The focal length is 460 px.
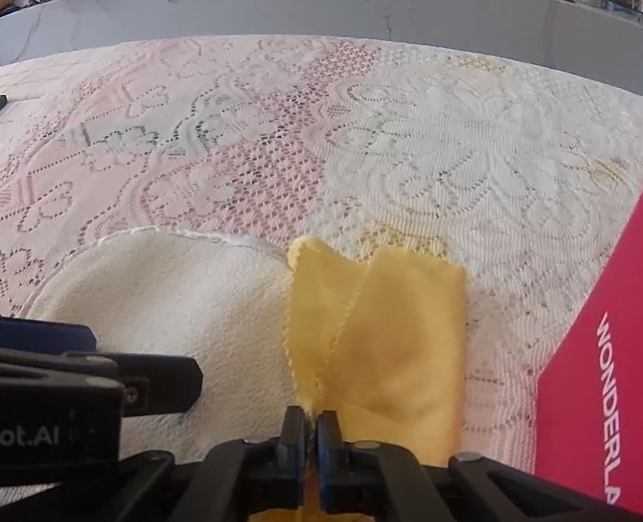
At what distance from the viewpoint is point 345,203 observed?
25.9cm

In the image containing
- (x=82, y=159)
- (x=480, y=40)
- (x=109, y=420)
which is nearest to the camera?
(x=109, y=420)

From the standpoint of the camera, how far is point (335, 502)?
8.8 centimetres

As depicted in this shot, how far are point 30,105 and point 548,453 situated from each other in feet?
1.71

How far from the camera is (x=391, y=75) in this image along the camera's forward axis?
1.267 feet

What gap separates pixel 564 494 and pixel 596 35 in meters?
1.73

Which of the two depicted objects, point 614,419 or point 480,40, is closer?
point 614,419

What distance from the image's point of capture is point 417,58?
0.42m

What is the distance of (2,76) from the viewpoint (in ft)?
1.69

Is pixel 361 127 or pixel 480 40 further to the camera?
pixel 480 40

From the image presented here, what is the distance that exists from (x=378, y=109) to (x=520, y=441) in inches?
10.15

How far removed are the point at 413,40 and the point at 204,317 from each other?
1.59m

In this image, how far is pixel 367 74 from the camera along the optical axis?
38.7 centimetres

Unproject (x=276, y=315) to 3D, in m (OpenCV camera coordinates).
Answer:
(-0.016, 0.019, 0.161)

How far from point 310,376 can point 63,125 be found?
343 mm

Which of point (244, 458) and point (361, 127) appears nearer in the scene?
point (244, 458)

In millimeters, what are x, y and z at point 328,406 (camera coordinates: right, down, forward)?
(3, 48, 148)

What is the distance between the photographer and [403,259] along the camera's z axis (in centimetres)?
18.6

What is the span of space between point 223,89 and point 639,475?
37.8 cm

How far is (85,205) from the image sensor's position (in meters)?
0.27

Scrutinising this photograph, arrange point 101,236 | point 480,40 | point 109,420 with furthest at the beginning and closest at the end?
point 480,40
point 101,236
point 109,420

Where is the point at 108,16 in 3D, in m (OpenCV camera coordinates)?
(-0.863, -1.039, 1.597)

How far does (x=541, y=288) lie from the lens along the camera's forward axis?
0.21 meters
